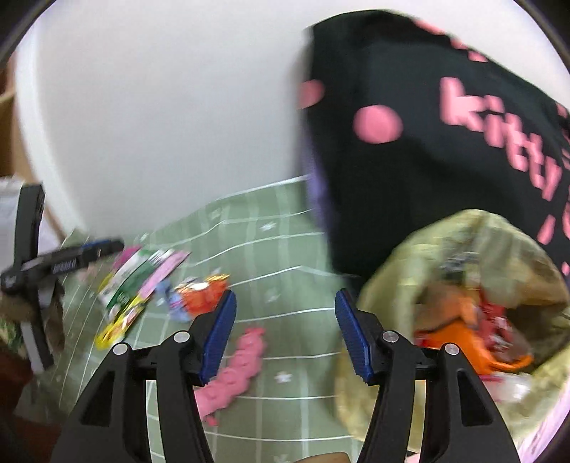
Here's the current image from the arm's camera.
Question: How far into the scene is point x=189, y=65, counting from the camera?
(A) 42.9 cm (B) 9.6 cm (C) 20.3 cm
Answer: C

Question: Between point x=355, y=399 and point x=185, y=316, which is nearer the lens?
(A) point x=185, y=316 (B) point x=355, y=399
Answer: B

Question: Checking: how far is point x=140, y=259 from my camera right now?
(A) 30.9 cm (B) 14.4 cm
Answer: A

